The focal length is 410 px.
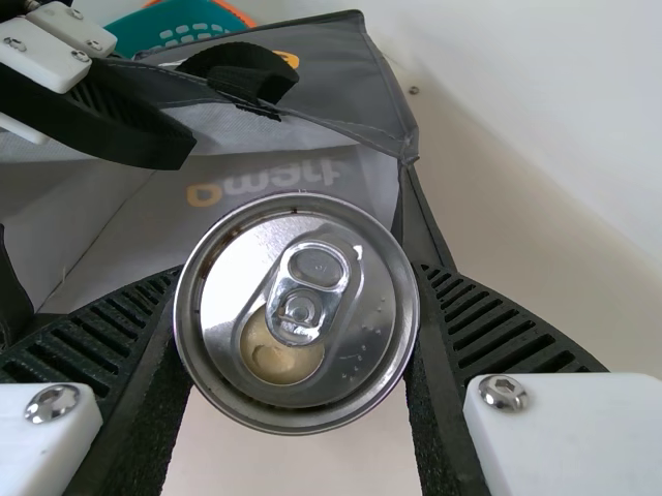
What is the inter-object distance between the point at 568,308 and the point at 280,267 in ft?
1.242

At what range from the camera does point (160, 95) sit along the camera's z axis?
216 millimetres

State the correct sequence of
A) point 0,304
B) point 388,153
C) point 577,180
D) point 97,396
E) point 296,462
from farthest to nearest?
point 577,180 > point 296,462 > point 0,304 > point 388,153 > point 97,396

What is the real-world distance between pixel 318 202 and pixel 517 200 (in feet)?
1.359

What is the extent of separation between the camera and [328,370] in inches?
3.56

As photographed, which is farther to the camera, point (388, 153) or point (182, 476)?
point (182, 476)

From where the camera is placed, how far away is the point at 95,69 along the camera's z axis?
0.198m

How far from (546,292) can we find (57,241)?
0.415 m

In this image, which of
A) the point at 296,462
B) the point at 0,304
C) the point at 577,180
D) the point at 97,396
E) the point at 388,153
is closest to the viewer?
the point at 97,396

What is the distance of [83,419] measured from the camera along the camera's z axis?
6.2cm

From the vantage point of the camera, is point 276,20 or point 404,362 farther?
point 276,20

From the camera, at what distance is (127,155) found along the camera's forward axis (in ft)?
0.671

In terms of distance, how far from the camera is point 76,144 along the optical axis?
191mm

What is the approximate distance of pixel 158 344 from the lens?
0.085m

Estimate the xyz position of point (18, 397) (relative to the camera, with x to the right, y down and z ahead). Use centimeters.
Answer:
(-4.9, 2.3, 6.3)

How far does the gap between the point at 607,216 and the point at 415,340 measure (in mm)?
421

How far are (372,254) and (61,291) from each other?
0.273 metres

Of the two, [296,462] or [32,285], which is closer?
[32,285]

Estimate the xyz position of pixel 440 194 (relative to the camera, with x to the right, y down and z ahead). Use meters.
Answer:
(0.125, -0.061, 0.470)

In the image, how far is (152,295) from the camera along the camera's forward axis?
0.326 ft

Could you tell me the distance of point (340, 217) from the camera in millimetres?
95

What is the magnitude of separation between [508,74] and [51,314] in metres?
0.461

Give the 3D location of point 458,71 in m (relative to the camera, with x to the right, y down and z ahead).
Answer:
(0.155, -0.214, 0.492)
